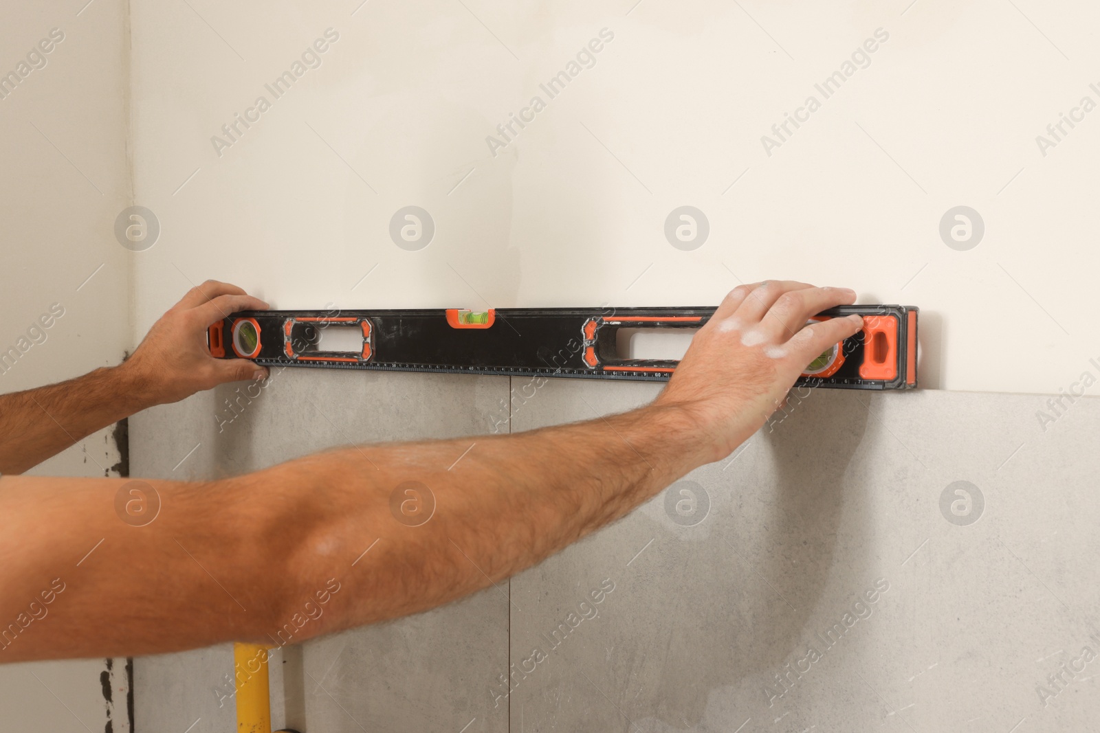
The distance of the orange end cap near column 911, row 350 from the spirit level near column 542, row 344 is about 29 cm.
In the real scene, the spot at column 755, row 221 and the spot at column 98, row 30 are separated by 88 cm, point to point.
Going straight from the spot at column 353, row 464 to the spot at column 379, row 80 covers 54 cm.
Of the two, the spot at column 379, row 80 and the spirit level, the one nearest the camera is the spirit level.
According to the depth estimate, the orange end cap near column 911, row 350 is 56 cm from the camera.
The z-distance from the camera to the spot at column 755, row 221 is 65 cm.
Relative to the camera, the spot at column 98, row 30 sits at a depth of 104 cm.
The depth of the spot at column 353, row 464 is 43 cm.
